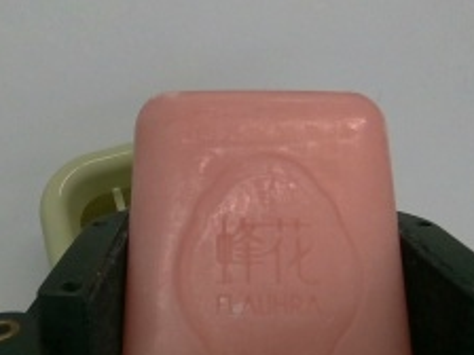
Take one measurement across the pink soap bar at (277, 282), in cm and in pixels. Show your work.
Physical size ≈ 4.6 cm
Edge pixels: (128, 282), (400, 282)
Size in pixels = 400 − 128 = 272 px
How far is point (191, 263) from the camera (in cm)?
7.4
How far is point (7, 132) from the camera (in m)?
0.195
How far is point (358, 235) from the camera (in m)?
0.077
